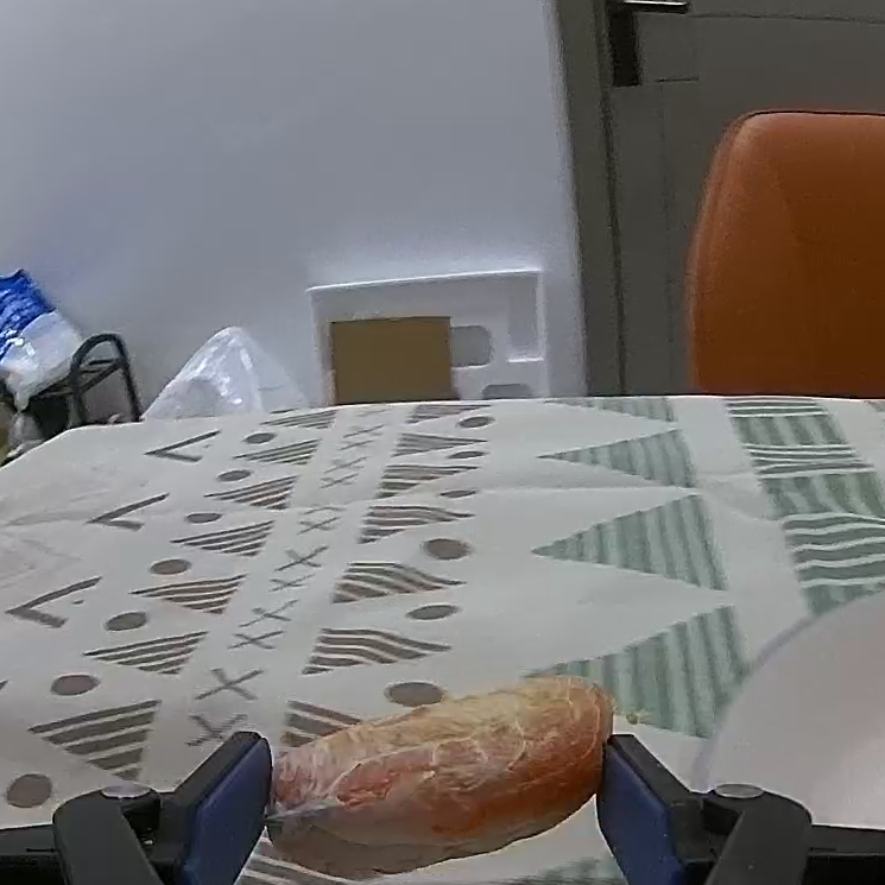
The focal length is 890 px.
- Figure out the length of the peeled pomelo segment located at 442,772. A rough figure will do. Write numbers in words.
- five centimetres
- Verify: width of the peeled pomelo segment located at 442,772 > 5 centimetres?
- no
